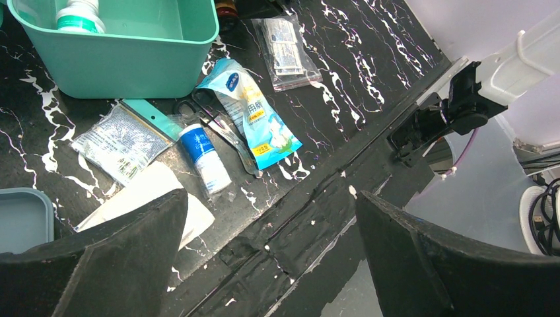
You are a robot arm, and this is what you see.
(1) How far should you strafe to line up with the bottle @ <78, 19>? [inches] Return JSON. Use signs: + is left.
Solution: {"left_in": 8.0}
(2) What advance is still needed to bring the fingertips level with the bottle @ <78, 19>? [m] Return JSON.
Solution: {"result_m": 0.219}
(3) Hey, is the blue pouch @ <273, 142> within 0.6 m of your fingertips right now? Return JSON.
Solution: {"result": true}
